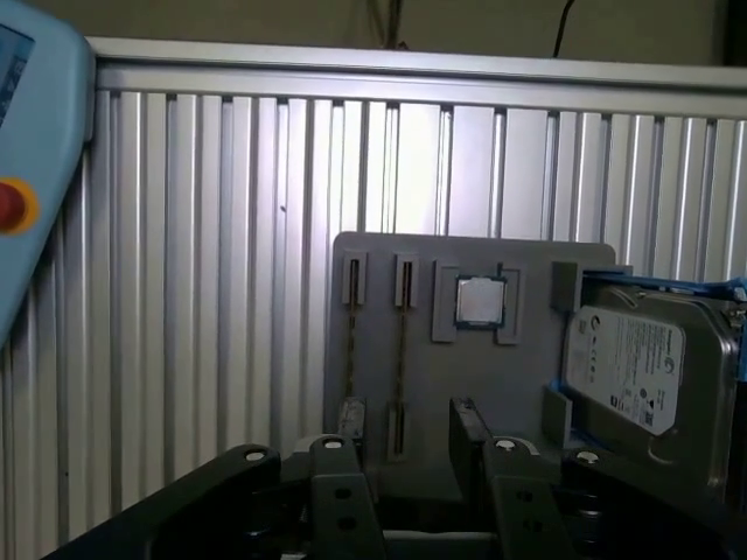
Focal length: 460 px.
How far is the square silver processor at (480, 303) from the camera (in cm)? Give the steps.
Actual size ≈ 3.6 cm
Endpoints: (480, 277), (480, 327)
Apparent size = 327 - 277 = 50 px
Depth = focal length * actual size / apparent size = 460 * 3.6 / 50 = 33.1 cm
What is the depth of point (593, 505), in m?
0.107
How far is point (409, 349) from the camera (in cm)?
33.5
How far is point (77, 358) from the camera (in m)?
0.339
